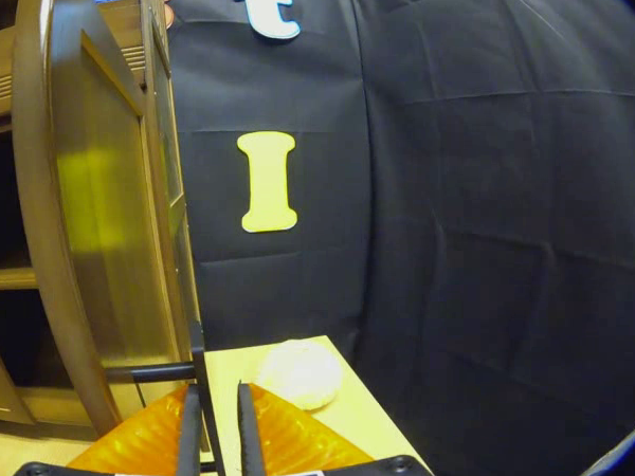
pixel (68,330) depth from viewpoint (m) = 0.073
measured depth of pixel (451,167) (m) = 0.790
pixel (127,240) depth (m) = 0.142
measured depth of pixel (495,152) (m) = 0.676
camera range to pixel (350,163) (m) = 0.974
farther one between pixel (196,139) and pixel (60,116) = pixel (196,139)
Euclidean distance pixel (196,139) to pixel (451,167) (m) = 0.630
